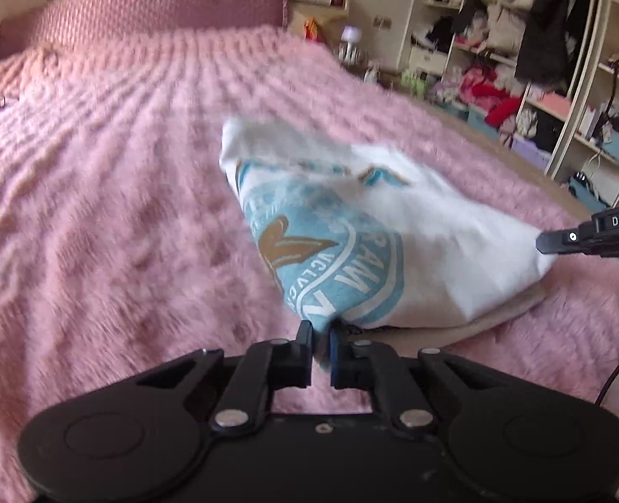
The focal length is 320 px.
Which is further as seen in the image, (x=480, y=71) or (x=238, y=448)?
(x=480, y=71)

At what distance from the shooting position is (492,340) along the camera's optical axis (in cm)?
17.8

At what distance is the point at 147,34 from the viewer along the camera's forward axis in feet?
4.033

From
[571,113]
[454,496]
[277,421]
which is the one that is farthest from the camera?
[571,113]

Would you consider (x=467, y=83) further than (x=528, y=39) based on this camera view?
Yes

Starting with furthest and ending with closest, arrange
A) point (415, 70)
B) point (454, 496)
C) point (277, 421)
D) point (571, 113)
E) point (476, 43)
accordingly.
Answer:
point (415, 70) → point (476, 43) → point (571, 113) → point (277, 421) → point (454, 496)

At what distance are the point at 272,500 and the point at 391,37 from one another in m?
2.879

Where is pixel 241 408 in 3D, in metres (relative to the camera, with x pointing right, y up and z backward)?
(-0.015, -0.034, -0.062)

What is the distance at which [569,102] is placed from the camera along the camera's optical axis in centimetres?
122.1

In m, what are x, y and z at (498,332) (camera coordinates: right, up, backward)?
(0.126, -0.055, -0.180)

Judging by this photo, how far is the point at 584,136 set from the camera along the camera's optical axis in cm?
123.9

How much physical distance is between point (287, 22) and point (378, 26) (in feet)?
2.938

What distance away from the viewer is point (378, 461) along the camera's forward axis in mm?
48

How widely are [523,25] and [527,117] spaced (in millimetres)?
664

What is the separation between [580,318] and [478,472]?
237 mm

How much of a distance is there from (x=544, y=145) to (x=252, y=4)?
1.975m

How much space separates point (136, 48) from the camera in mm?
1114

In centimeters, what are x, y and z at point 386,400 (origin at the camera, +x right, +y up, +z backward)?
(1.7, -3.4, -6.4)

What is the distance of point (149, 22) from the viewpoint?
4.087 feet

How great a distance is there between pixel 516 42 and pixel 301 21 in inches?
55.74

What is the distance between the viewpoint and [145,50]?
3.645 feet

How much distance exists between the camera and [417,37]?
213.8 cm

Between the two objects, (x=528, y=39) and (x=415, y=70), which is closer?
(x=528, y=39)
